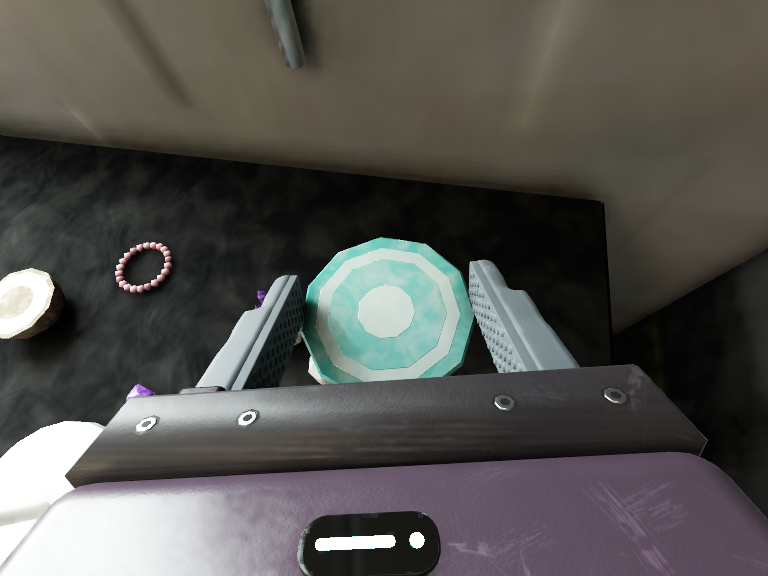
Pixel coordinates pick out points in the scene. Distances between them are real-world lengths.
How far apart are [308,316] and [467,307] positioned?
7.2 centimetres

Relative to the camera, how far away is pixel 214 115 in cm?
46.0

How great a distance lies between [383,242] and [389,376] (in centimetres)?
6.5

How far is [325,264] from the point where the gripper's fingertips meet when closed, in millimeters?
271

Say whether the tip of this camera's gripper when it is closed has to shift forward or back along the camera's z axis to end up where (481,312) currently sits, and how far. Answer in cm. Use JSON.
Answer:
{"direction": "back", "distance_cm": 2.5}

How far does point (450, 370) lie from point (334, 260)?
0.07 meters

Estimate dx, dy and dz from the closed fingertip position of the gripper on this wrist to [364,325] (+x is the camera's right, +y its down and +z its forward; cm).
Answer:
(-0.9, 1.7, -0.6)

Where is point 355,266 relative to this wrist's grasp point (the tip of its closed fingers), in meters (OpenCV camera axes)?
(-0.014, -0.010, 0.007)

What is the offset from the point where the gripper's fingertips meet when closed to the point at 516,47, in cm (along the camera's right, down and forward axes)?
(11.7, -21.3, 15.3)

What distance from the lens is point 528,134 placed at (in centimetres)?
39.5

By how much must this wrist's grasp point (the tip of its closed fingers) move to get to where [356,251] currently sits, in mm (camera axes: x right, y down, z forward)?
(-14, -17, 11)

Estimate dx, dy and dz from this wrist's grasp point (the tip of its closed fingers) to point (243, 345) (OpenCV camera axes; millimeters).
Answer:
(-45, 19, -50)

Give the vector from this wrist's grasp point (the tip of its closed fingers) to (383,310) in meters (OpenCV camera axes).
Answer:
(-0.001, 0.010, -0.004)

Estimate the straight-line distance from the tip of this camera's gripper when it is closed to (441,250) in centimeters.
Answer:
27.1

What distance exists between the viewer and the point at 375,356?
15.2 cm

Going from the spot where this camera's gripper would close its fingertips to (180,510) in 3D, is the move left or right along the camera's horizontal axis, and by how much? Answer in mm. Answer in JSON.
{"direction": "left", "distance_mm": 32}

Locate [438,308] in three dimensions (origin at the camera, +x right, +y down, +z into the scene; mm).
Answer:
(24, 9, 159)

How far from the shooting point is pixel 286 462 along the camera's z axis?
6.1 cm

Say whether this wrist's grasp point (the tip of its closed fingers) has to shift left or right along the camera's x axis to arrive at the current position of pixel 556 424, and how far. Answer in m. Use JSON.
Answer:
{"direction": "right", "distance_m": 0.030}

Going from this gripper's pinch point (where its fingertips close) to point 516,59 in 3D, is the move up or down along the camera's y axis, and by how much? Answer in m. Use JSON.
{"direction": "up", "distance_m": 0.208}
